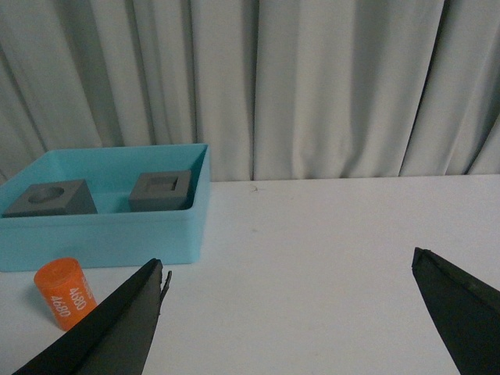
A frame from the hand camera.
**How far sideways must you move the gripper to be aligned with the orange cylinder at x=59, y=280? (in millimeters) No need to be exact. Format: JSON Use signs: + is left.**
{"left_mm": 222}

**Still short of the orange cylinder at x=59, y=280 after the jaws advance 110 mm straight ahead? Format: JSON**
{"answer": true}

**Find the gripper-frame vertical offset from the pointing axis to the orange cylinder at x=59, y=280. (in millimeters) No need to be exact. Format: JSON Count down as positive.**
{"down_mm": 190}

